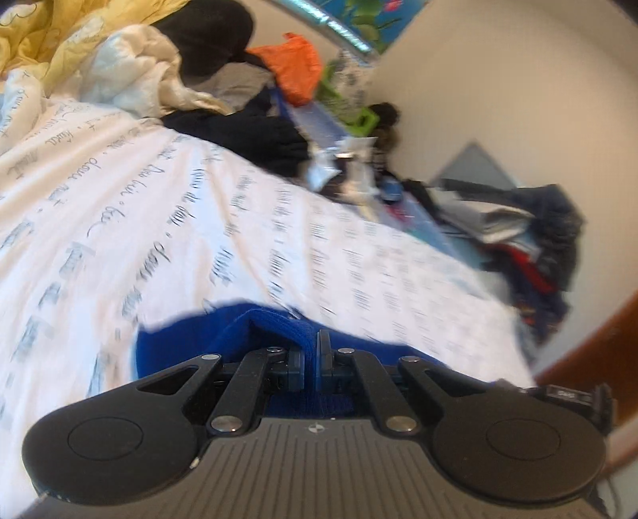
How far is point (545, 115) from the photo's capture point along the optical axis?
5.032 feet

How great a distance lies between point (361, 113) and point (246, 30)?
6.174 feet

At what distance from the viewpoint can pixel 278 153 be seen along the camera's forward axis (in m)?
0.547

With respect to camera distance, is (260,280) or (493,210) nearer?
(260,280)

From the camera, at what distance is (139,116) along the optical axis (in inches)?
14.81

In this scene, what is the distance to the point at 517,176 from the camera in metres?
1.767

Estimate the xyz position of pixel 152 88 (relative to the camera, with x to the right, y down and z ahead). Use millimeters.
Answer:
(-268, -295, 372)

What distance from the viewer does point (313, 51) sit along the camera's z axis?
3.706ft

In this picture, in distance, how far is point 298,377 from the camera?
0.098m

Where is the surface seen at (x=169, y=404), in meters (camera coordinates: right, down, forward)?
(-0.036, 0.034, 0.062)

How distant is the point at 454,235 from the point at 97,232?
177.5 centimetres

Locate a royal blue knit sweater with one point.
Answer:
[223,331]

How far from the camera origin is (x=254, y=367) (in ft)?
0.291

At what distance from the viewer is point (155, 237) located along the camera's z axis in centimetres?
26.7

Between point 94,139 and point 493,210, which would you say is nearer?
point 94,139

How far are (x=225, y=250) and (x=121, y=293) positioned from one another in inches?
5.17

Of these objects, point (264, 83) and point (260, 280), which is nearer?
point (260, 280)

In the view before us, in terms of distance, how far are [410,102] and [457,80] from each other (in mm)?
526
